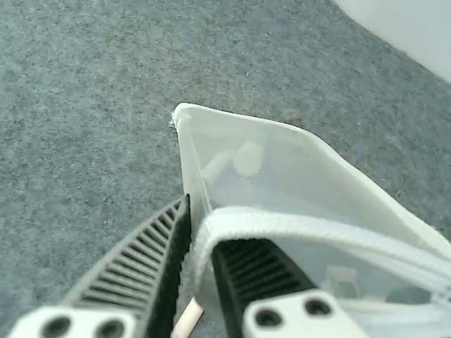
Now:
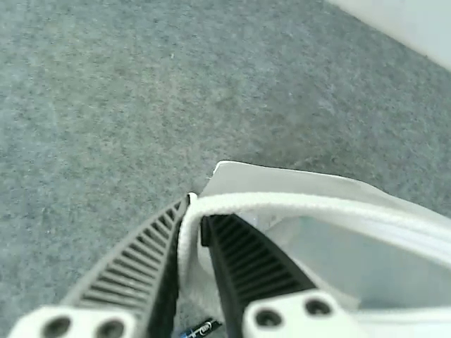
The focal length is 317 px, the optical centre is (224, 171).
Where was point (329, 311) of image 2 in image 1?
on the gripper
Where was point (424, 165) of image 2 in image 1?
out of view
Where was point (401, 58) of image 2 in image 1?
out of view
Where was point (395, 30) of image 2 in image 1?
out of view
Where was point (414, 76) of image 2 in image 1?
out of view
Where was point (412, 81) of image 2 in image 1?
out of view
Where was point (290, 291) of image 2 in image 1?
on the gripper
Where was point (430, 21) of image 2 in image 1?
out of view
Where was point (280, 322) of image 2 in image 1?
on the gripper
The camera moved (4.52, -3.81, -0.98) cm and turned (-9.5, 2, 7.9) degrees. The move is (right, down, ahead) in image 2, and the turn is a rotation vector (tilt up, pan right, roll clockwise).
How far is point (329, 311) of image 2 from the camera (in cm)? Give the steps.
In image 1: it moves with the camera, so can't triangulate
Depth ~ 7.5 cm
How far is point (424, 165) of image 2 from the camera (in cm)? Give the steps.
In image 1: out of view, so can't triangulate
Depth ~ 33.7 cm
